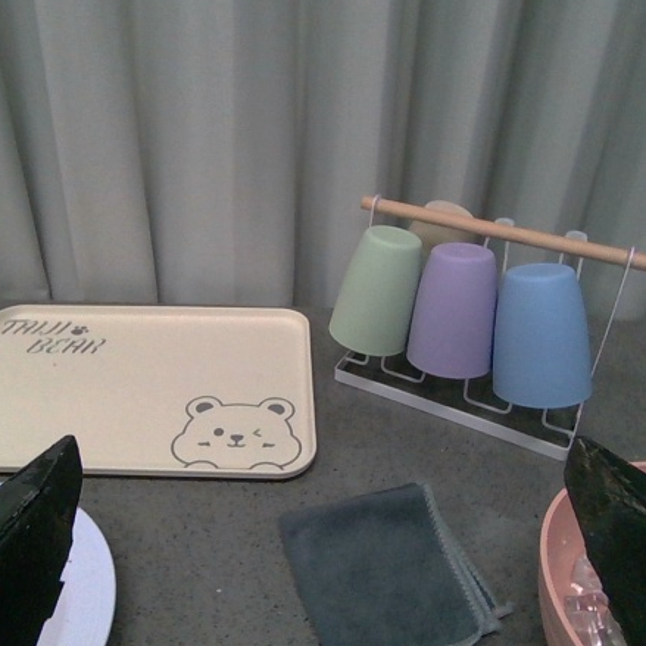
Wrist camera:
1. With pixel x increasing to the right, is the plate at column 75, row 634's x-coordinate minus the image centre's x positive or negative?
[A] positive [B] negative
[B]
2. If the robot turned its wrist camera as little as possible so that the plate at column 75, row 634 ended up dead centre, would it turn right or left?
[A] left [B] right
[A]
